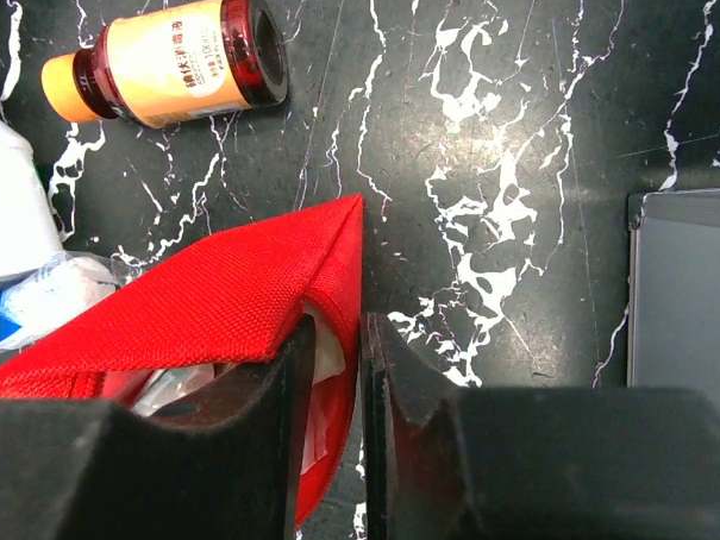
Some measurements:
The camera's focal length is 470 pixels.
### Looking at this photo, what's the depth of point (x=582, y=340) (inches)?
8.5 in or so.

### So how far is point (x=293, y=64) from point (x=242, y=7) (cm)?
Just about 4.3 cm.

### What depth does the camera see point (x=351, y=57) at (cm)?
Roughly 21.0 cm.

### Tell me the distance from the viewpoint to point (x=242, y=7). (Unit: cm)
That's 17.3 cm.

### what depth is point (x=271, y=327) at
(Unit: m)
Depth: 0.108 m.

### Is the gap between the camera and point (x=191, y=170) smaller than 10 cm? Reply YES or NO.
NO

